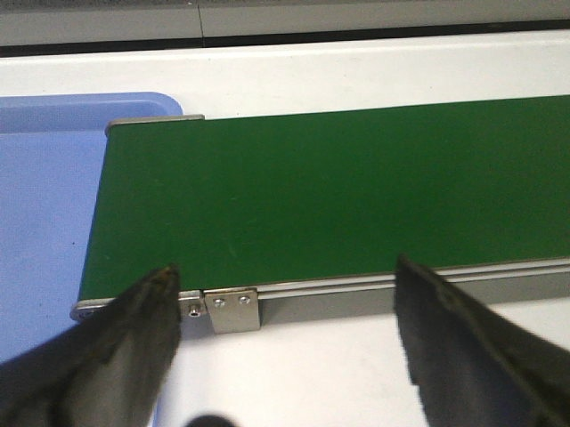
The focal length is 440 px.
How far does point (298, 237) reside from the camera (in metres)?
0.296

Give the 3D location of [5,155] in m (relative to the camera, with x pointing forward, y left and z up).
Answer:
(0.417, 0.265, 0.037)

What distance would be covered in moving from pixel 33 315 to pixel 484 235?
13.07 inches

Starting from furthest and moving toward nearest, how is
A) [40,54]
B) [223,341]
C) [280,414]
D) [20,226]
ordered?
[40,54]
[20,226]
[223,341]
[280,414]

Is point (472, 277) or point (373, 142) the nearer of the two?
point (472, 277)

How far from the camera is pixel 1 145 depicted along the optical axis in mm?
424

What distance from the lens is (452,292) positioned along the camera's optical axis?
93mm

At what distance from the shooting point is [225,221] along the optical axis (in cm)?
30.3

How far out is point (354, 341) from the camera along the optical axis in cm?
31.7

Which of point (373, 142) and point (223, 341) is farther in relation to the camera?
point (373, 142)

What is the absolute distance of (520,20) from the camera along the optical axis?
0.547 meters

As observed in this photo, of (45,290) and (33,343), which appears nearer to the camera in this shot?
(33,343)

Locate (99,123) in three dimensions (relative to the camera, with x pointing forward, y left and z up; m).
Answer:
(0.433, 0.184, 0.070)

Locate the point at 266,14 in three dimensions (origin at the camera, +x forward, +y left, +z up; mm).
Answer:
(501, 22, 205)

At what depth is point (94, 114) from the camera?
42.7cm

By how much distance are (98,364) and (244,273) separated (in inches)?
8.15

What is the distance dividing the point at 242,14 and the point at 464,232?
1.141 ft

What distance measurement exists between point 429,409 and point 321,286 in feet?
0.607

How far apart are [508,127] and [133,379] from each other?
1.163ft

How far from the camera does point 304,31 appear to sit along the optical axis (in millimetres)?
526

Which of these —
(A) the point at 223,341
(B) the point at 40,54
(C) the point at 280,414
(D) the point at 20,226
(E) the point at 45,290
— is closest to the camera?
(C) the point at 280,414

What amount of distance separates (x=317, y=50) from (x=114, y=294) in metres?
0.369

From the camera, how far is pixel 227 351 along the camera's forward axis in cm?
31.4
